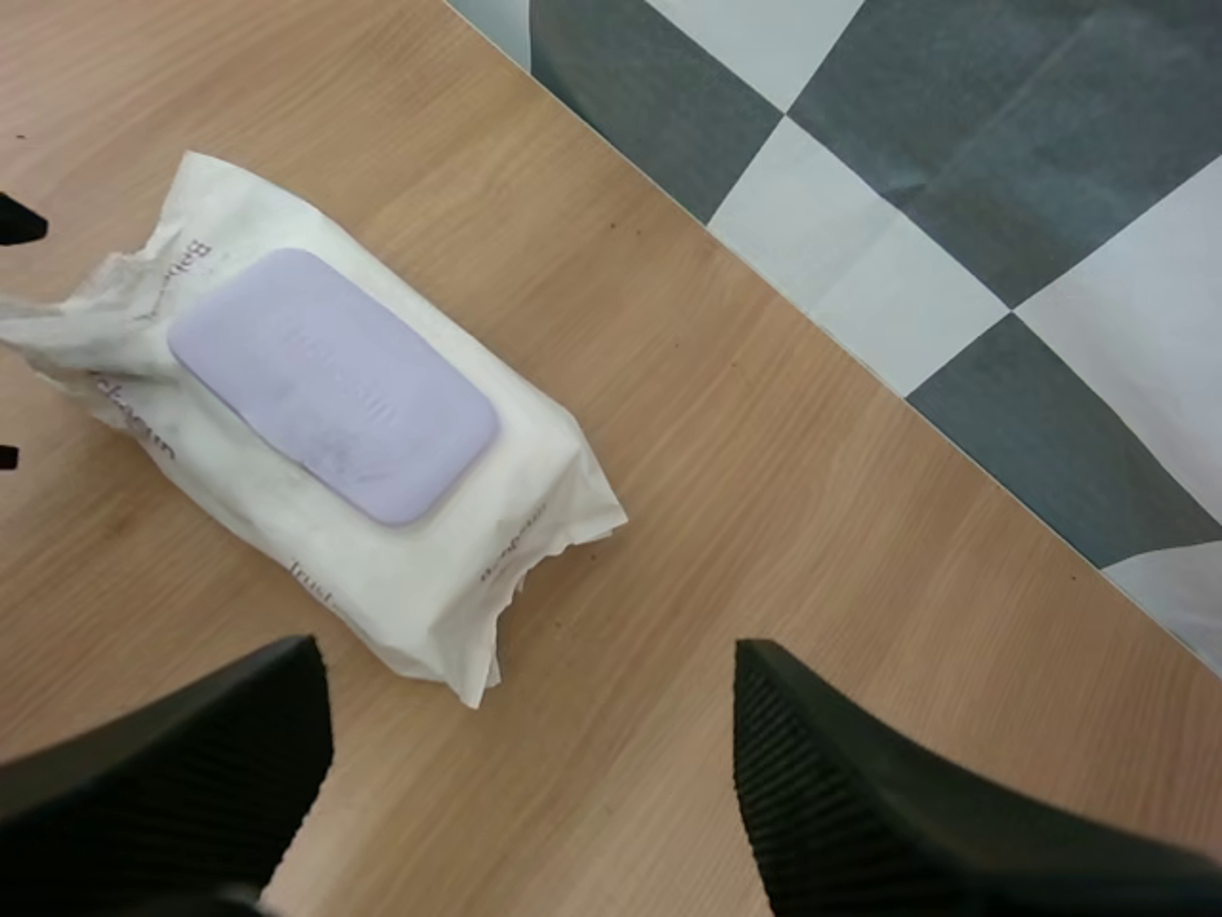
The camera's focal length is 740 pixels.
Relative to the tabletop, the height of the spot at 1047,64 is 16.6 centimeters.
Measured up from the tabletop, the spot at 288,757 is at 21.4 centimeters.
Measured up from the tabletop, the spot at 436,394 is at 6.7 centimeters.
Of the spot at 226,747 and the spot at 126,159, the spot at 226,747 is higher.
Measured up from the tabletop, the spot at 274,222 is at 5.4 centimeters.
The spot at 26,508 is 0.0 centimeters above the tabletop.
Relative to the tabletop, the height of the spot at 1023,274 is 9.8 centimeters.
